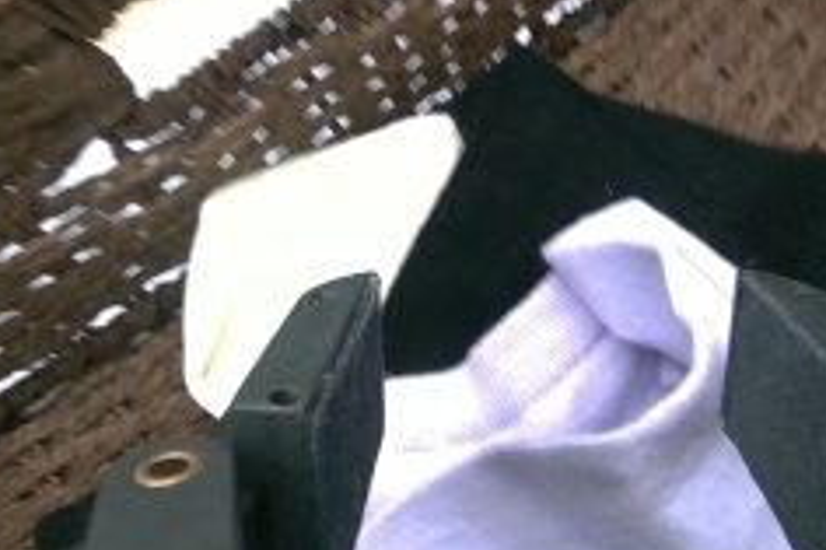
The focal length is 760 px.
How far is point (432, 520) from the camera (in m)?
0.136
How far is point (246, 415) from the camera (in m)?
0.074
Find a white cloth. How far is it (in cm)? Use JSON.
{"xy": [320, 222], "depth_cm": 20.3}
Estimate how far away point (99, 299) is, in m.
0.211
